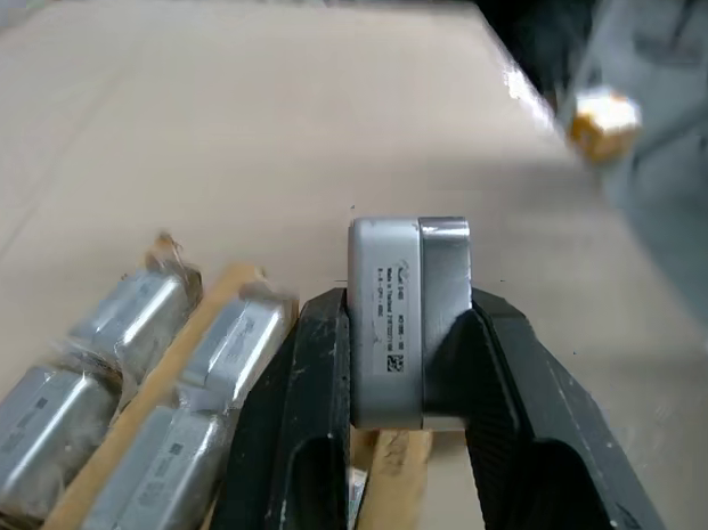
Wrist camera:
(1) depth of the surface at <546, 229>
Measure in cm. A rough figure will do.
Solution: 29
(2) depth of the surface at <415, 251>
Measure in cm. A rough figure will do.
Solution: 9
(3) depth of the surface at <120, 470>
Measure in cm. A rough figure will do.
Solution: 13
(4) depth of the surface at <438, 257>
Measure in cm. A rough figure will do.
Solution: 9
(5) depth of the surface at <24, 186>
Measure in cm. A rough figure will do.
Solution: 29
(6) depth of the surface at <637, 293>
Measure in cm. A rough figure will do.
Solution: 25
